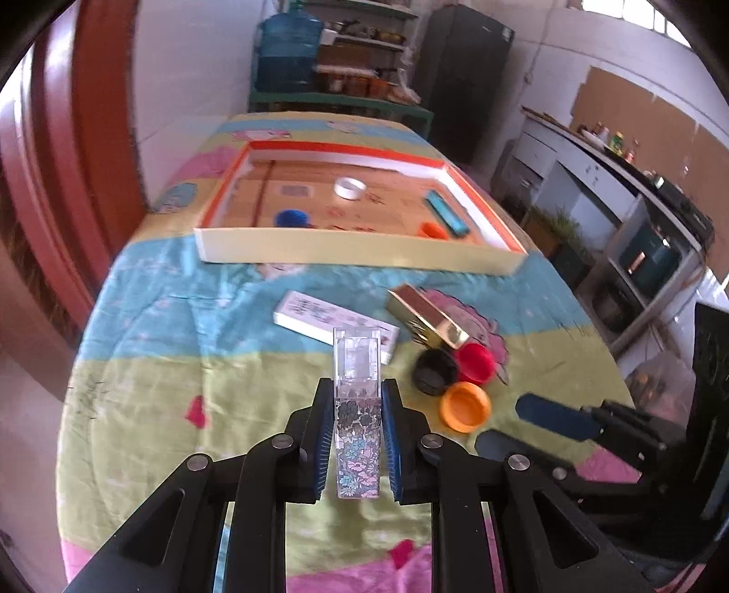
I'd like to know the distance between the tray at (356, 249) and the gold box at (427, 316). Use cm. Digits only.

7.6

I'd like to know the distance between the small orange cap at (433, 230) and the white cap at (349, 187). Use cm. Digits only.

10.8

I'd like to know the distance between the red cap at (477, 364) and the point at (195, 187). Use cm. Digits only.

35.1

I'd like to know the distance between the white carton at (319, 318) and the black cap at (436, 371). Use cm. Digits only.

8.0

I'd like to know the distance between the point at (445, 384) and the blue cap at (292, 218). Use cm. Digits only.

18.4

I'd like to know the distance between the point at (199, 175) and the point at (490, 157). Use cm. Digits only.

248.5

